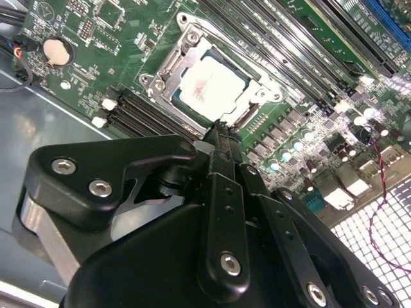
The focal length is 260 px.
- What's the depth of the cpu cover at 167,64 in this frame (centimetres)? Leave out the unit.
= 19.5
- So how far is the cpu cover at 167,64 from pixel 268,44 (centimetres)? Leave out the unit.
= 7.6
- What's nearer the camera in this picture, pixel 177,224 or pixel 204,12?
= pixel 177,224
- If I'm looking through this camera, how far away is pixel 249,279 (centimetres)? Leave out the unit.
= 6.2
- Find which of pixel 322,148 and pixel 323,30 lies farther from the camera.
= pixel 322,148
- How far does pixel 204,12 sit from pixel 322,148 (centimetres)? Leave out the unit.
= 15.3
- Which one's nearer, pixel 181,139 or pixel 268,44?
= pixel 181,139
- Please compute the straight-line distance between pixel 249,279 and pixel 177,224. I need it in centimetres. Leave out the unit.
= 2.5
